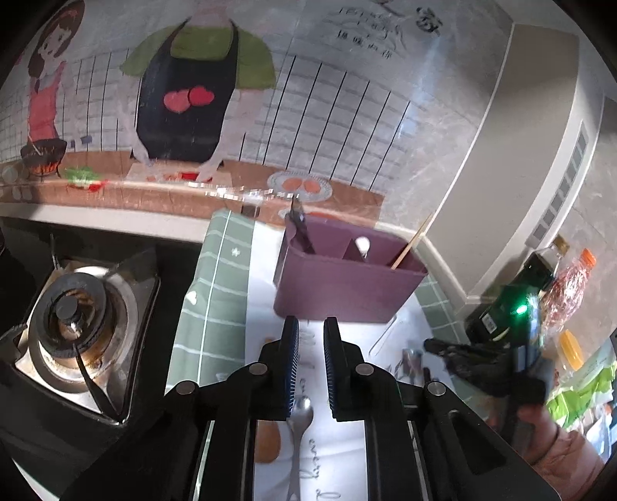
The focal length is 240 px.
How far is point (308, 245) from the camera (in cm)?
29.0
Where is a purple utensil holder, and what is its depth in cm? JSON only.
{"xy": [318, 286], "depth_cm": 26.8}
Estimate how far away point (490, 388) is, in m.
0.143
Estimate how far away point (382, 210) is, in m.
0.466
